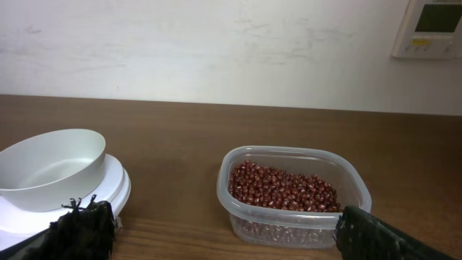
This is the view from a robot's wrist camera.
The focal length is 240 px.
Would the gripper still be short of the bowl at x=52, y=172 after advancing 29 cm in the direction it points? Return JSON.
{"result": false}
The bowl at x=52, y=172 right of the gripper? Return JSON.
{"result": false}
